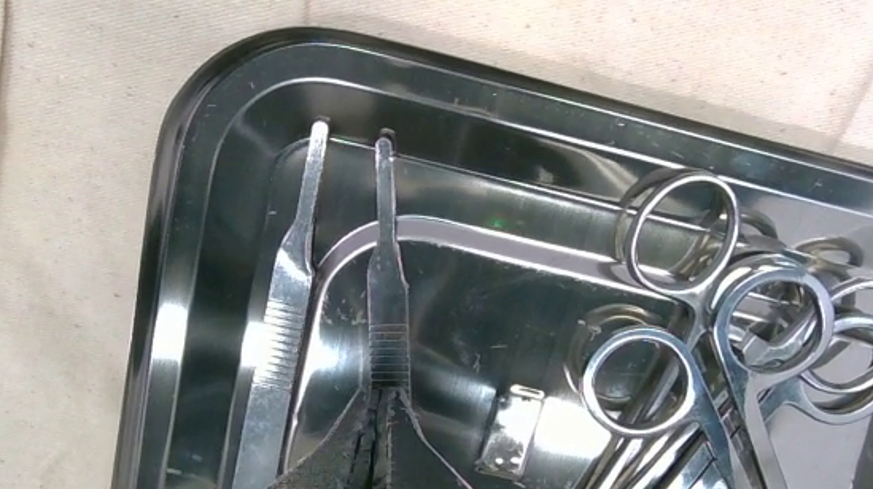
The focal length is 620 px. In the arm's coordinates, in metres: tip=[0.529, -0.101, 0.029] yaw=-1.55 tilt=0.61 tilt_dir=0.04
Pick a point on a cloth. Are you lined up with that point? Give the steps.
Cloth: pixel (762, 23)
Spot straight below the gripper: (384, 387)
Gap right in the image ≈ 0.083 m
Gap up in the image ≈ 0.086 m
Image right, in the arm's axes = (cos(yaw), sin(yaw)) = (cos(-1.55), sin(-1.55)) = (0.021, -1.000)
Image up, in the arm's axes = (-sin(yaw), cos(yaw)) = (1.000, 0.021)
Move = gap right × image right + gap up × image up = 0.083 × (0.021, -1.000) + 0.086 × (1.000, 0.021) = (0.088, -0.081) m
Target = tip + move = (0.529, -0.101) + (0.088, -0.081) = (0.617, -0.182) m
Length of the move = √(0.088² + (-0.081)²) = 0.120 m
Lined up (within 0.02 m)? 0.120 ≥ 0.02, so no
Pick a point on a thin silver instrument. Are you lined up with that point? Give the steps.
Thin silver instrument: pixel (285, 319)
Spot straight below the gripper: (384, 387)
Gap right in the image ≈ -0.024 m
Gap up in the image ≈ 0.017 m
Image right, in the arm's axes = (cos(yaw), sin(yaw)) = (cos(-1.55), sin(-1.55)) = (0.021, -1.000)
Image up, in the arm's axes = (-sin(yaw), cos(yaw)) = (1.000, 0.021)
Move = gap right × image right + gap up × image up = -0.024 × (0.021, -1.000) + 0.017 × (1.000, 0.021) = (0.016, 0.024) m
Target = tip + move = (0.529, -0.101) + (0.016, 0.024) = (0.545, -0.077) m
Length of the move = √(0.016² + 0.024²) = 0.029 m
Lined up (within 0.02 m)? 0.029 ≥ 0.02, so no
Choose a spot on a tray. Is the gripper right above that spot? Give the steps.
Tray: pixel (519, 165)
Spot straight below the gripper: (384, 387)
Gap right in the image ≈ 0.030 m
Gap up in the image ≈ 0.054 m
Image right, in the arm's axes = (cos(yaw), sin(yaw)) = (cos(-1.55), sin(-1.55)) = (0.021, -1.000)
Image up, in the arm's axes = (-sin(yaw), cos(yaw)) = (1.000, 0.021)
Move = gap right × image right + gap up × image up = 0.030 × (0.021, -1.000) + 0.054 × (1.000, 0.021) = (0.055, -0.029) m
Target = tip + move = (0.529, -0.101) + (0.055, -0.029) = (0.584, -0.130) m
Length of the move = √(0.055² + (-0.029)²) = 0.062 m
Lined up (within 0.02 m)? 0.062 ≥ 0.02, so no
